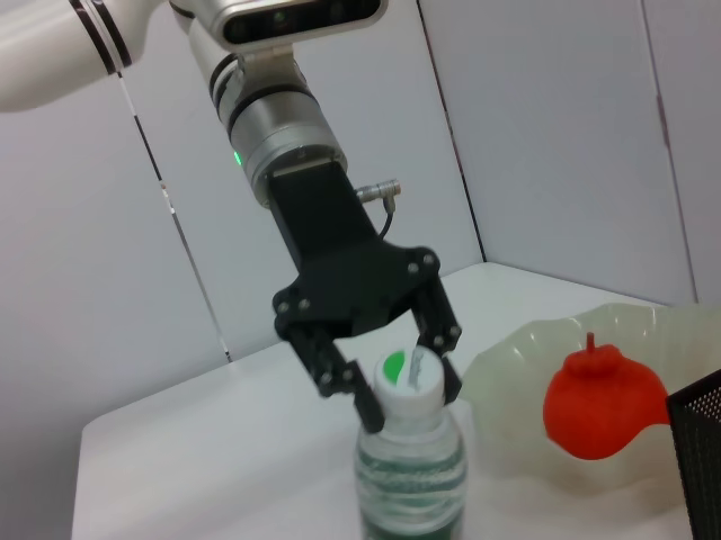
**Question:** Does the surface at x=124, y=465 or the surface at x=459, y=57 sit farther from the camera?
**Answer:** The surface at x=459, y=57.

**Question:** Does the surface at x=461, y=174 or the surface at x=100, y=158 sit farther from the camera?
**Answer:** The surface at x=461, y=174.

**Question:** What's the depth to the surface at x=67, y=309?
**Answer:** About 34.2 in.

